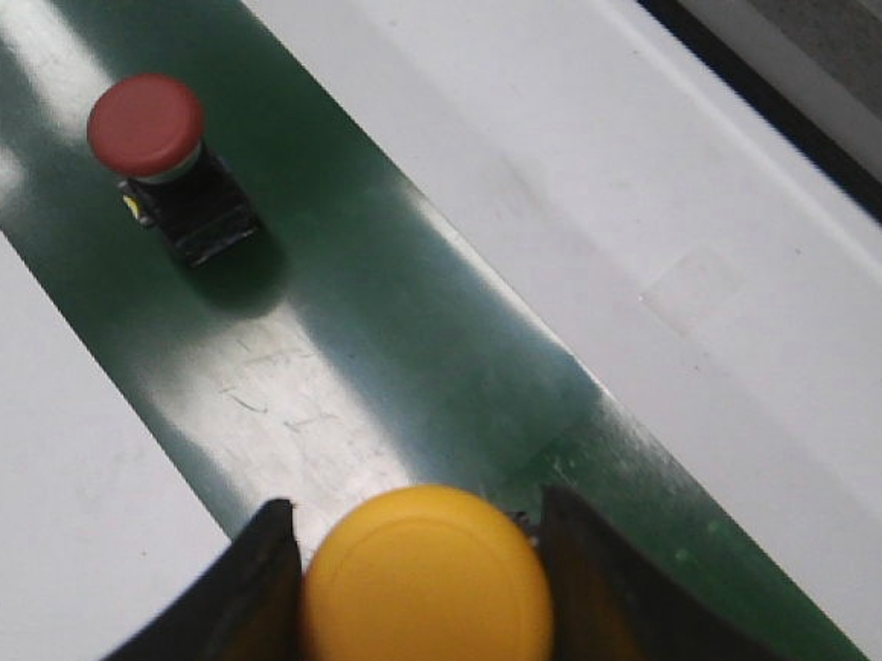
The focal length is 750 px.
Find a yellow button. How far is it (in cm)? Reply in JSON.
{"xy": [428, 605], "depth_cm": 9.4}
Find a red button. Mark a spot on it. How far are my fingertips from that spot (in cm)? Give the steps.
Where the fingertips would meet: at (432, 553), depth ~ 11.7 cm
Red button: at (145, 130), depth ~ 25.2 cm
Ahead = object depth - fingertip depth = 25.2 - 11.7 = 13.5 cm
Right of the fingertips ~ -9.2 cm
Down from the fingertips ~ -10.5 cm
Total distance = sqrt(ahead**2 + right**2 + down**2) = sqrt(13.5**2 + (-9.2)**2 + (-10.5)**2) = 19.4 cm
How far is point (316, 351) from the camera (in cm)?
30.1
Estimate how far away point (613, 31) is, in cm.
42.0
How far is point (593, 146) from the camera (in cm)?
39.9
